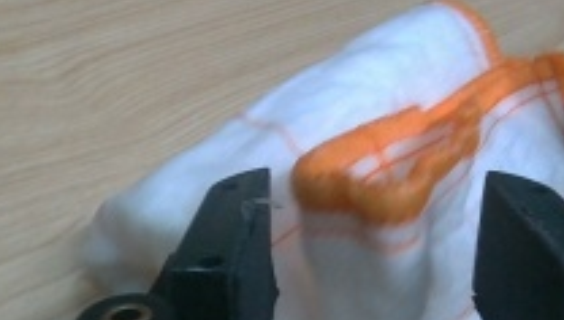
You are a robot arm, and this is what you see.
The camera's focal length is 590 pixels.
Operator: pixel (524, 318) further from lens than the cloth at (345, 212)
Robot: No.
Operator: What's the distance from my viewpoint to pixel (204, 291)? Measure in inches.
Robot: I'd estimate 2.9 in.
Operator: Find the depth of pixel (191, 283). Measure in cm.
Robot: Pixel (191, 283) sits about 7.4 cm away.
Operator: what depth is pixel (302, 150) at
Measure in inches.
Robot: Roughly 5.5 in.
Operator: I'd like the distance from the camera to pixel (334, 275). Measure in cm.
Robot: Pixel (334, 275) sits about 11.8 cm away.
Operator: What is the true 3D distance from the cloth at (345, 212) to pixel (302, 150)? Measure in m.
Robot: The distance is about 0.028 m.
